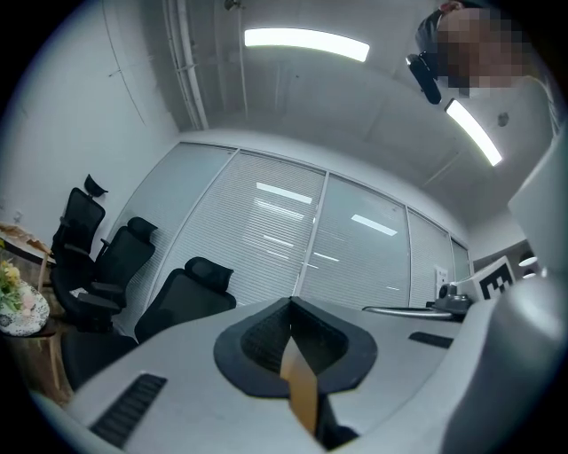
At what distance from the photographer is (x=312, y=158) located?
1433mm

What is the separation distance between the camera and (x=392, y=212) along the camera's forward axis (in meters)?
1.25

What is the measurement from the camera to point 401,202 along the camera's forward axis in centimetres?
130.6

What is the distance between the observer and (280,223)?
107.7 centimetres

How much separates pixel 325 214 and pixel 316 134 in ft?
4.46

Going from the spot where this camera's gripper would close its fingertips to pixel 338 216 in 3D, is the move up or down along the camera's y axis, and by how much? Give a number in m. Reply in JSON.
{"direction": "up", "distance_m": 0.173}

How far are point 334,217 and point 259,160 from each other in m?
0.99

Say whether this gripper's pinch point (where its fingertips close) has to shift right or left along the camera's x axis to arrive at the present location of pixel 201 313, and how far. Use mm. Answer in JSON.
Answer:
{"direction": "left", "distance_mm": 476}

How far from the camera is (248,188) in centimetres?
119.3

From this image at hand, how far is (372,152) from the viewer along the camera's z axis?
1669mm

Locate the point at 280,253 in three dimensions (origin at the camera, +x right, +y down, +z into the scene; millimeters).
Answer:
(-51, 172, 986)

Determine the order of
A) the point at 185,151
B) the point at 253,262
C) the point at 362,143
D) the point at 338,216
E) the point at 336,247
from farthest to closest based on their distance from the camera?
the point at 362,143 > the point at 185,151 > the point at 338,216 > the point at 336,247 > the point at 253,262

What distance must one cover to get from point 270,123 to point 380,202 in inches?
73.46

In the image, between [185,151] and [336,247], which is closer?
[336,247]

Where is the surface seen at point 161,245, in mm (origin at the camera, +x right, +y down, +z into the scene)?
(-1065, 128, 898)

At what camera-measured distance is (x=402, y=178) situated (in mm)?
1529

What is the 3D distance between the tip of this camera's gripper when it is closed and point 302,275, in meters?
0.87

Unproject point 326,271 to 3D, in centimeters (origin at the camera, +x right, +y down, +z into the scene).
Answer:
(29.3, 31.2, 95.6)

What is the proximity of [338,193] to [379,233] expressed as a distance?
55.2 centimetres

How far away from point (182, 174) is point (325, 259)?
5.574 feet

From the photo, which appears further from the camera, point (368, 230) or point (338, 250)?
point (368, 230)

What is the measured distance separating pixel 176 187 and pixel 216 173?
0.47 meters

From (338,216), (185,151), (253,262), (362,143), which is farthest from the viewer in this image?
(362,143)

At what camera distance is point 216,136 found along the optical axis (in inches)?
58.96

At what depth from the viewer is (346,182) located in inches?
52.66

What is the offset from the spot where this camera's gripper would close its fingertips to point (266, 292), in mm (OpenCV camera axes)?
(-147, 375, 761)

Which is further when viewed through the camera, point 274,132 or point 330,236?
point 274,132
